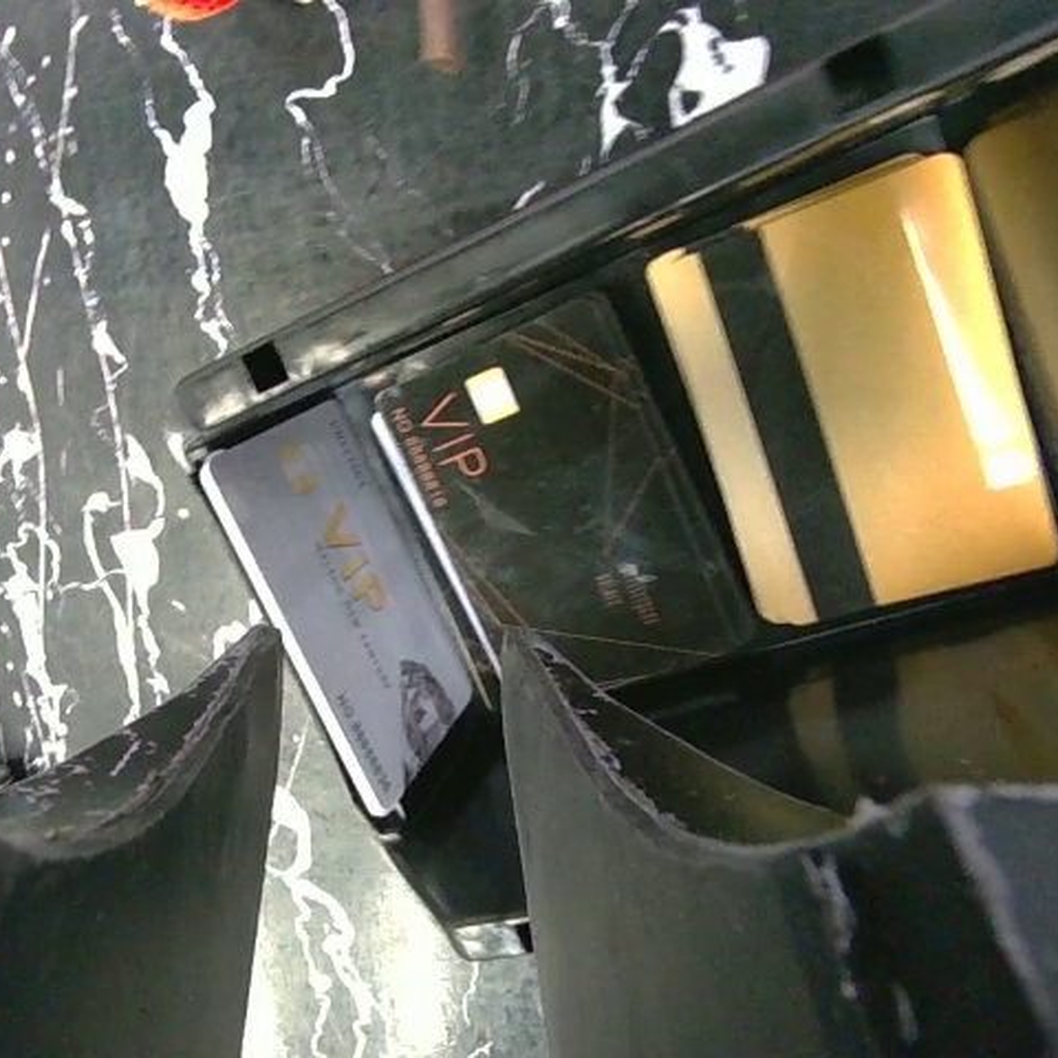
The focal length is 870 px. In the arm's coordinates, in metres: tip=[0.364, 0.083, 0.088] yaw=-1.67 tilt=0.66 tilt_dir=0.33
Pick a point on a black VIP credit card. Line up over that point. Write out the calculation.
Black VIP credit card: pixel (541, 474)
Where the gripper would land: (481, 546)
Offset right in the image ≈ 0.014 m
Offset up in the image ≈ 0.019 m
Image right, in the arm's axes = (cos(yaw), sin(yaw)) = (cos(-1.67), sin(-1.67)) = (-0.099, -0.995)
Image up, in the arm's axes = (-sin(yaw), cos(yaw)) = (0.995, -0.099)
Move = offset right * image right + offset up * image up = 0.014 * (-0.099, -0.995) + 0.019 * (0.995, -0.099) = (0.018, -0.016) m
Target = tip + move = (0.364, 0.083) + (0.018, -0.016) = (0.382, 0.067) m
Length of the move = sqrt(0.018^2 + (-0.016)^2) = 0.024 m
Lined up already (within 0.02 m)? 0.024 >= 0.02, so no
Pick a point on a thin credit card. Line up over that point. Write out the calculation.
Thin credit card: pixel (300, 508)
Where the gripper would land: (481, 546)
Offset right in the image ≈ -0.033 m
Offset up in the image ≈ 0.015 m
Image right, in the arm's axes = (cos(yaw), sin(yaw)) = (cos(-1.67), sin(-1.67)) = (-0.099, -0.995)
Image up, in the arm's axes = (-sin(yaw), cos(yaw)) = (0.995, -0.099)
Move = offset right * image right + offset up * image up = -0.033 * (-0.099, -0.995) + 0.015 * (0.995, -0.099) = (0.018, 0.031) m
Target = tip + move = (0.364, 0.083) + (0.018, 0.031) = (0.382, 0.114) m
Length of the move = sqrt(0.018^2 + 0.031^2) = 0.036 m
Lined up already (within 0.02 m)? 0.036 >= 0.02, so no
